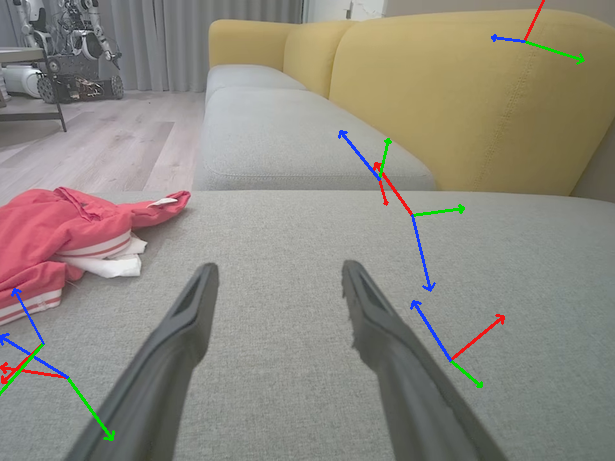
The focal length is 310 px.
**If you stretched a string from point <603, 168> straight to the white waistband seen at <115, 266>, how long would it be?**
100.5 centimeters

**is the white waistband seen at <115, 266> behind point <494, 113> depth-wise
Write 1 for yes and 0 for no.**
0

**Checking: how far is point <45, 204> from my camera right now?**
28.3 centimeters

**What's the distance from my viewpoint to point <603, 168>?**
76.1 centimeters

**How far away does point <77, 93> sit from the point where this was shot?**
257.9 centimeters

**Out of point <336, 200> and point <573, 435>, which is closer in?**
point <573, 435>

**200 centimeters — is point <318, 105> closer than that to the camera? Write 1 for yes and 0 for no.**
1

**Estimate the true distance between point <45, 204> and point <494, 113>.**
79.1 centimeters

